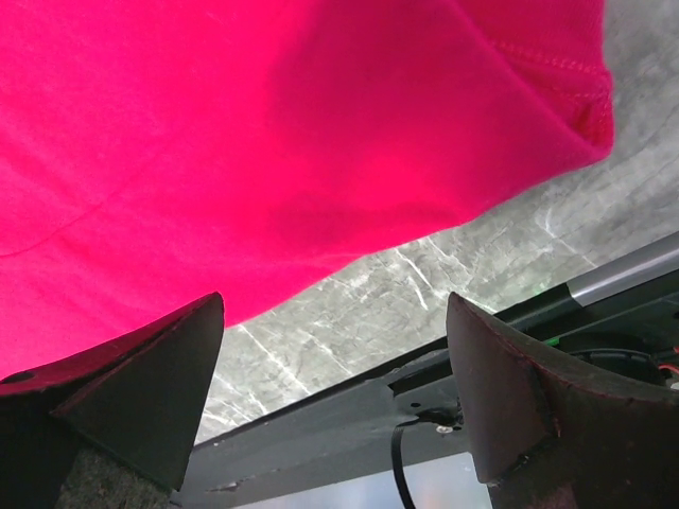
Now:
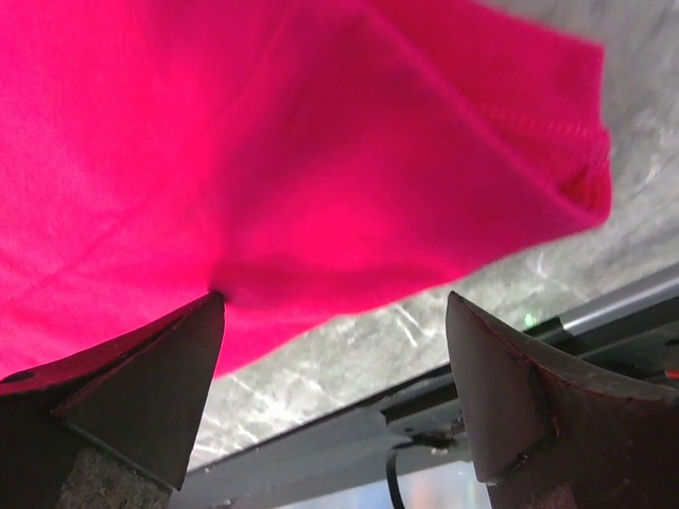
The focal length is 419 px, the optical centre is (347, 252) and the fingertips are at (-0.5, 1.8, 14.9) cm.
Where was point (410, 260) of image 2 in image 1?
[421, 199]
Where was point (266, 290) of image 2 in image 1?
[286, 226]
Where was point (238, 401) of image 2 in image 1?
[251, 363]
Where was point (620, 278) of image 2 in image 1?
[627, 242]
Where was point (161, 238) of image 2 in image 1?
[197, 168]
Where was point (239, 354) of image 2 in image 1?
[258, 301]
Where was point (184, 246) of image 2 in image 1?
[217, 179]
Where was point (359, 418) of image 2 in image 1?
[367, 392]
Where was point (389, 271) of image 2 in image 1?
[402, 212]
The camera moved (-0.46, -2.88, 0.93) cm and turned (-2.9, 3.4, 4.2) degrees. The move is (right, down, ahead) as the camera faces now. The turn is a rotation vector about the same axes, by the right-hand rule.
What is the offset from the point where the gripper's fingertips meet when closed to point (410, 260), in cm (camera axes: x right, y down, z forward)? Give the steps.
Match in image 1: (421, 199)
Lens distortion: small
Corrected for the turn = (421, 199) rotated by (2.9, -3.4, -4.2) degrees = (391, 173)
Shift in y = 173 − 260 = -87 px
Pixels from centre = 173 − 252 = -79 px
Depth = (focal length × move down − pixels from centre × move ahead) / shift = (419 × (-2.88) − (-79) × 0.93) / (-87) = (-1206.72 − (-73.47)) / (-87) = -1133.25 / (-87) = 13.0 cm
Right of the camera = (x − centre x) × depth / focal length = (410 − 347) × 13.0 / 419 = 2.0 cm
Down from the camera = (y − centre y) × depth / focal length = (260 − 252) × 13.0 / 419 = 0.2 cm
From the fingertips = (right, down, depth) − fingertips = (2.0, 0.2, 13.0) − (-0.5, 1.8, 14.9) = (2.5, -1.6, -1.9) cm
Would closing now pinch that exact spot? no
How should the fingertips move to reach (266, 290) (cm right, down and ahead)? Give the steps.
Match in image 1: (286, 226)
Lens distortion: small
Corrected for the turn = (286, 226) rotated by (2.9, -3.4, -4.2) degrees = (258, 210)
Shift in y = 210 − 290 = -80 px
Pixels from centre = 210 − 252 = -42 px
Depth = (focal length × move down − pixels from centre × move ahead) / shift = (419 × (-2.88) − (-42) × 0.93) / (-80) = (-1206.72 − (-39.06)) / (-80) = -1167.66 / (-80) = 14.6 cm
Right of the camera = (x − centre x) × depth / focal length = (266 − 347) × 14.6 / 419 = -2.8 cm
Down from the camera = (y − centre y) × depth / focal length = (290 − 252) × 14.6 / 419 = 1.3 cm
From the fingertips = (right, down, depth) − fingertips = (-2.8, 1.3, 14.6) − (-0.5, 1.8, 14.9) = (-2.3, -0.5, -0.3) cm
Would closing now pinch that exact spot? maybe
